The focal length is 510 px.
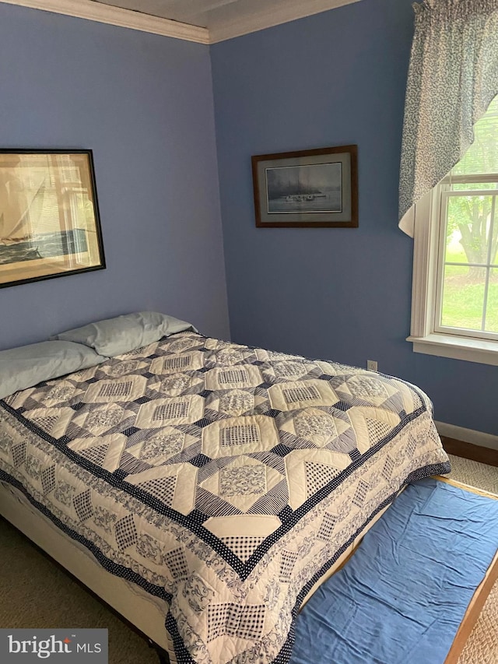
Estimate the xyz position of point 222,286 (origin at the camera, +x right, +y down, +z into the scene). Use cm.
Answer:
(-21, -35, 397)

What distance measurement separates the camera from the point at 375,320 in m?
3.24

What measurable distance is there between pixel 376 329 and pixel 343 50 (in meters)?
1.66

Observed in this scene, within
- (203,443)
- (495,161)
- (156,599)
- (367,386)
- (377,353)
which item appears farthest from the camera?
(377,353)

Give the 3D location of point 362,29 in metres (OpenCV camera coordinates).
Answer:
(0.63, -1.68, 2.84)

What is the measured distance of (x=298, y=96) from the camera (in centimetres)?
321

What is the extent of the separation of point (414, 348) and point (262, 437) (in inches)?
62.1

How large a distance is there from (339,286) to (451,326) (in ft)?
2.42

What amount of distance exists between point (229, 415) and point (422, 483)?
887mm

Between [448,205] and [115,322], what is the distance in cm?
201

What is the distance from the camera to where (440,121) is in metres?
2.54

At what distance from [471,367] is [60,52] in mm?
2867

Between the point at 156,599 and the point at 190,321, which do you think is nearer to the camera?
the point at 156,599

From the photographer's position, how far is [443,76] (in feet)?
8.19

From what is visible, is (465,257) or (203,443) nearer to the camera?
(203,443)

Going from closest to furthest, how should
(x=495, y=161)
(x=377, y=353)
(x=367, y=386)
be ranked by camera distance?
(x=367, y=386)
(x=495, y=161)
(x=377, y=353)

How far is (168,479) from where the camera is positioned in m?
1.66

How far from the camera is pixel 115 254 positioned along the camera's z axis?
3246 millimetres

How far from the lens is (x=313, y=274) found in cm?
344

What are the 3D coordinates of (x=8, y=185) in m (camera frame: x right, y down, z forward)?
(-1.26, -0.77, 2.68)

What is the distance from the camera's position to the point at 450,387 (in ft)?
9.88

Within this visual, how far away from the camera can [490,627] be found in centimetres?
180
